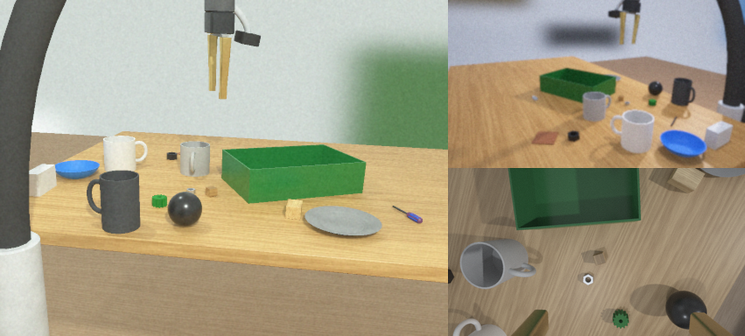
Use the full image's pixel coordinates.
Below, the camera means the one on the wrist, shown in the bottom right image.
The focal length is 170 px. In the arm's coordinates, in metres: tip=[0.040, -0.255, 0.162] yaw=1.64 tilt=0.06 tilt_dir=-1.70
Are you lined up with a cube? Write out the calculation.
Cube: pixel (599, 258)
Where the gripper would land: (614, 257)
Error right in the picture ≈ -0.029 m
Error up in the picture ≈ 0.000 m
Picture right, in the arm's axes = (cos(yaw), sin(yaw)) = (cos(1.64), sin(1.64)) = (-0.069, 0.998)
Picture up, in the arm's axes = (-sin(yaw), cos(yaw)) = (-0.998, -0.069)
Move = error right × picture right + error up × picture up = -0.029 × (-0.069, 0.998) + 0.000 × (-0.998, -0.069) = (0.002, -0.029) m
New position = tip + move = (0.040, -0.255) + (0.002, -0.029) = (0.042, -0.284) m
Distance to move = √(0.002² + (-0.029)²) = 0.029 m
Lined up (within 0.02 m)? 0.029 ≥ 0.02, so no
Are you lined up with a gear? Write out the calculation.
Gear: pixel (620, 319)
Where the gripper would land: (614, 257)
Error right in the picture ≈ 0.014 m
Error up in the picture ≈ -0.122 m
Picture right, in the arm's axes = (cos(yaw), sin(yaw)) = (cos(1.64), sin(1.64)) = (-0.069, 0.998)
Picture up, in the arm's axes = (-sin(yaw), cos(yaw)) = (-0.998, -0.069)
Move = error right × picture right + error up × picture up = 0.014 × (-0.069, 0.998) + (-0.122) × (-0.998, -0.069) = (0.121, 0.022) m
New position = tip + move = (0.040, -0.255) + (0.121, 0.022) = (0.161, -0.233) m
Distance to move = √(0.121² + 0.022²) = 0.123 m
Lined up (within 0.02 m)? 0.123 ≥ 0.02, so no
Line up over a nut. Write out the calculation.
Nut: pixel (586, 281)
Where the gripper would land: (614, 257)
Error right in the picture ≈ -0.058 m
Error up in the picture ≈ -0.050 m
Picture right, in the arm's axes = (cos(yaw), sin(yaw)) = (cos(1.64), sin(1.64)) = (-0.069, 0.998)
Picture up, in the arm's axes = (-sin(yaw), cos(yaw)) = (-0.998, -0.069)
Move = error right × picture right + error up × picture up = -0.058 × (-0.069, 0.998) + (-0.050) × (-0.998, -0.069) = (0.054, -0.054) m
New position = tip + move = (0.040, -0.255) + (0.054, -0.054) = (0.094, -0.309) m
Distance to move = √(0.054² + (-0.054)²) = 0.076 m
Lined up before the move (within 0.02 m)? 0.076 ≥ 0.02, so no
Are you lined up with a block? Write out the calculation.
Block: pixel (686, 179)
Where the gripper would land: (614, 257)
Error right in the picture ≈ 0.116 m
Error up in the picture ≈ 0.140 m
Picture right, in the arm's axes = (cos(yaw), sin(yaw)) = (cos(1.64), sin(1.64)) = (-0.069, 0.998)
Picture up, in the arm's axes = (-sin(yaw), cos(yaw)) = (-0.998, -0.069)
Move = error right × picture right + error up × picture up = 0.116 × (-0.069, 0.998) + 0.140 × (-0.998, -0.069) = (-0.148, 0.106) m
New position = tip + move = (0.040, -0.255) + (-0.148, 0.106) = (-0.108, -0.149) m
Distance to move = √((-0.148)² + 0.106²) = 0.182 m
Lined up (within 0.02 m)? 0.182 ≥ 0.02, so no
